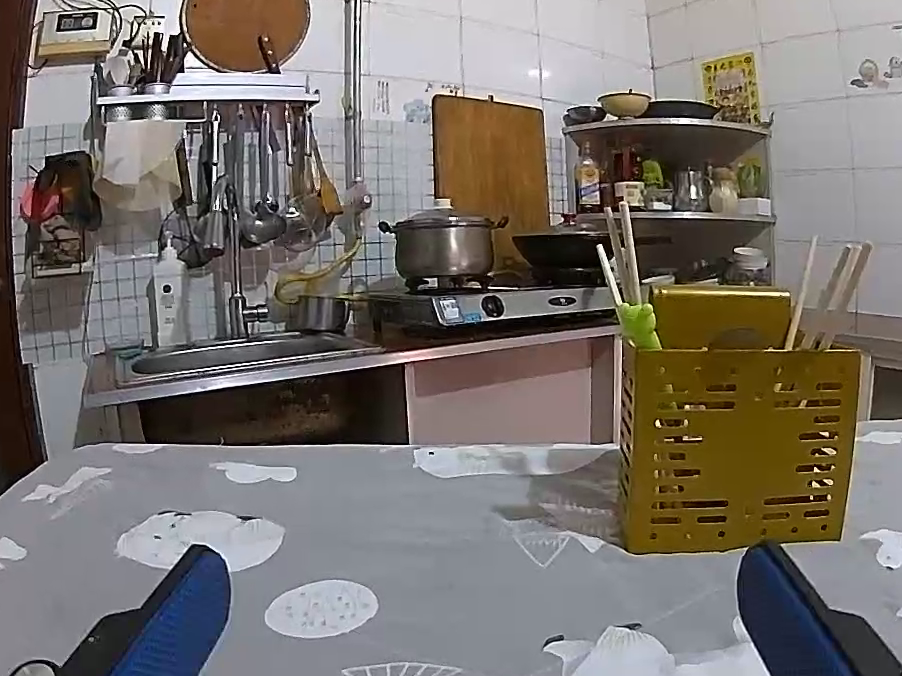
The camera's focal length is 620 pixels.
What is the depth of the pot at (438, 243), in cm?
153.3
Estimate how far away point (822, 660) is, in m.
0.073
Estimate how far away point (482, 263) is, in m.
1.481
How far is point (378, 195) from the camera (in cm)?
171.9
